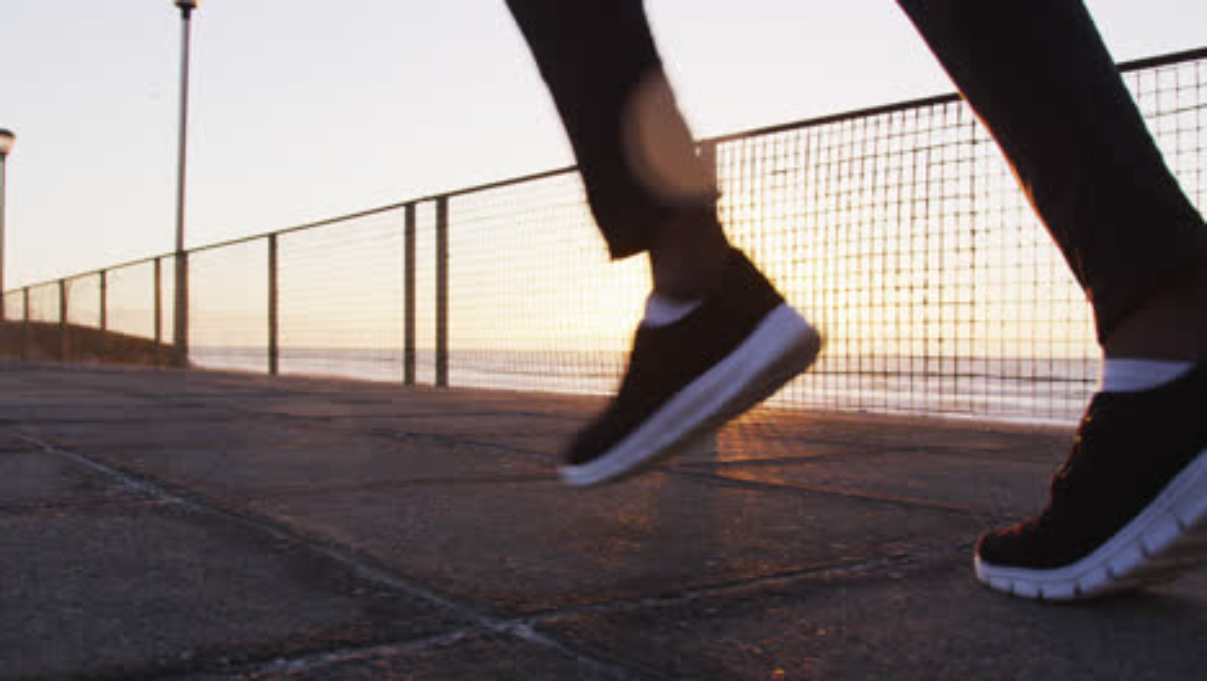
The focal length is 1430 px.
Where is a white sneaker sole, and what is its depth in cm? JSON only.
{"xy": [710, 398], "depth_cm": 138.8}
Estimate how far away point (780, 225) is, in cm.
390.9
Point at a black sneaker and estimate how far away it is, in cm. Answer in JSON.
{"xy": [695, 377], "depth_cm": 139.6}
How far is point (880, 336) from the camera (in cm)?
368.9
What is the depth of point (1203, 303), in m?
1.218
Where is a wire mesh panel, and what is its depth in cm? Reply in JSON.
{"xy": [903, 261], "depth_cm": 364.6}
